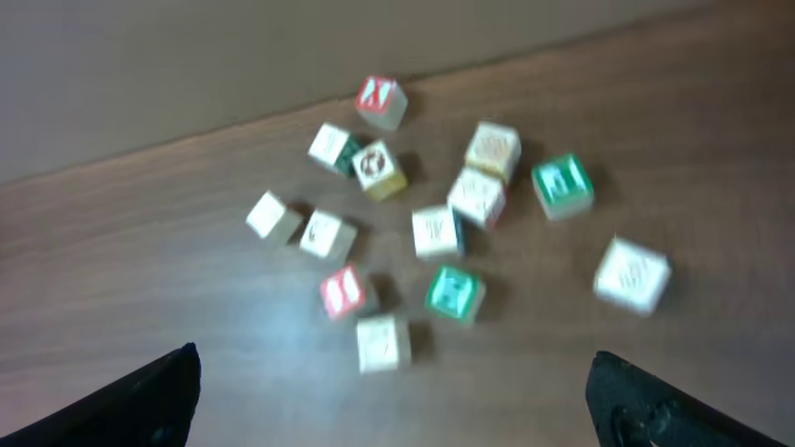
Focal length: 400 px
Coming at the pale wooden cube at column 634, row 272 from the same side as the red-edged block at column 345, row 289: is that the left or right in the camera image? Left.
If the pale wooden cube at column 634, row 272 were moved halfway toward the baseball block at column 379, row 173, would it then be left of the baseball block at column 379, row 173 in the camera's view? No.
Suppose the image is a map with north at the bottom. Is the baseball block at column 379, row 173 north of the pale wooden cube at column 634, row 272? No.
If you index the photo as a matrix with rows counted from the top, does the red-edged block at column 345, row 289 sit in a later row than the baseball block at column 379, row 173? Yes.
